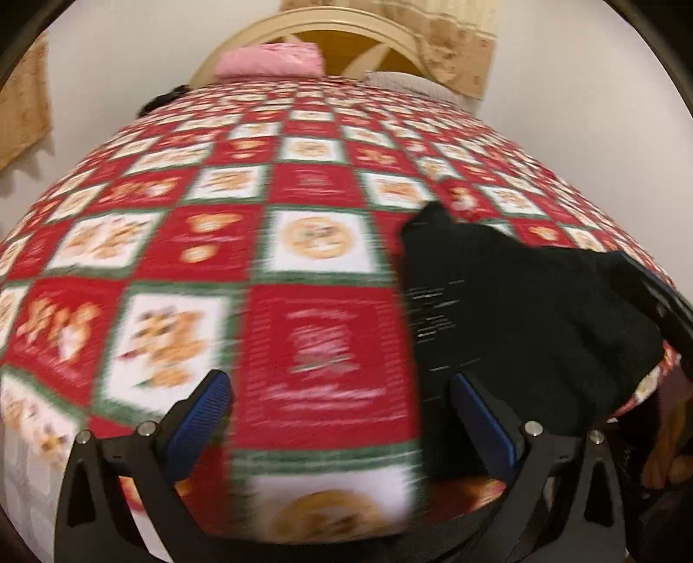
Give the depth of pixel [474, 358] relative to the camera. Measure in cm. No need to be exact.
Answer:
12
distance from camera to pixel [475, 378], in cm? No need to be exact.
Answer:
9
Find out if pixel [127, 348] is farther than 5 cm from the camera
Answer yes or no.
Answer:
Yes.
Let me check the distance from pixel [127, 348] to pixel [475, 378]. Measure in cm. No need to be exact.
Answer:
18
